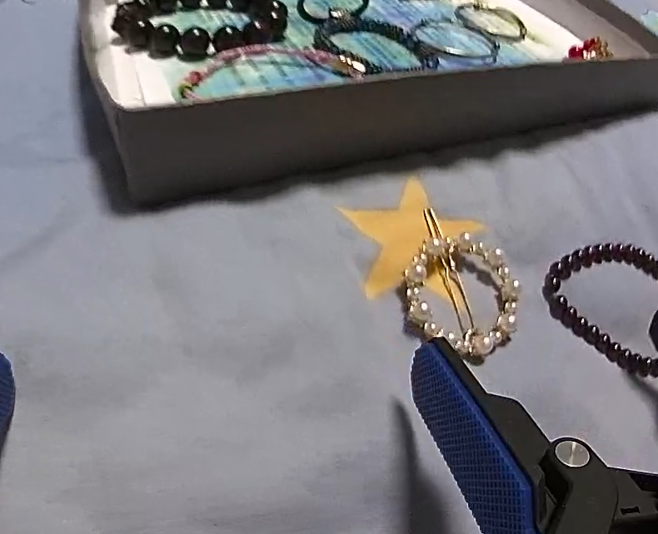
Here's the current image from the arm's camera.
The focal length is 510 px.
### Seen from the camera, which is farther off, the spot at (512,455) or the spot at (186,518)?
the spot at (186,518)

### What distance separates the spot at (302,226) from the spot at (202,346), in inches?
2.0 inches

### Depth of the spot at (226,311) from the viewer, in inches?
5.3 inches

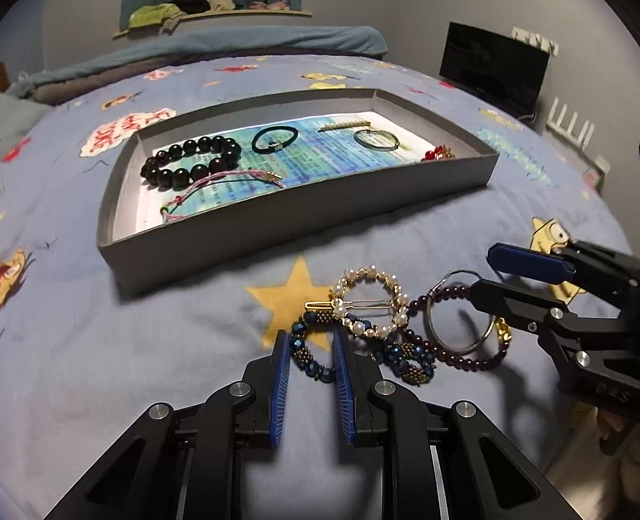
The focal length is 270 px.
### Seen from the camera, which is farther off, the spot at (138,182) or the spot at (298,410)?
the spot at (138,182)

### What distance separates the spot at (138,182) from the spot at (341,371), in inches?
8.4 inches

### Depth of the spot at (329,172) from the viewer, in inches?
7.7 inches

